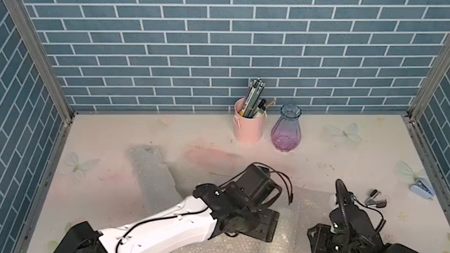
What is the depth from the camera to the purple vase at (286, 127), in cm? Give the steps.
Edges: (286, 102), (286, 152)
True size ≈ 15.5 cm
Size in the image = 152 − 102 = 50 px
Focal length ≈ 370 px
Distance = focal length × true size ÷ size in the image = 370 × 15.5 ÷ 50 = 114.7 cm
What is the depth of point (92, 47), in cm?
107.3
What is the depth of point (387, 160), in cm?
111.9
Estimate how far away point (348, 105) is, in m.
1.258
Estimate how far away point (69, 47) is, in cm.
107.4
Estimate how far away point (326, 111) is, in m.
1.286
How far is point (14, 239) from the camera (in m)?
0.981
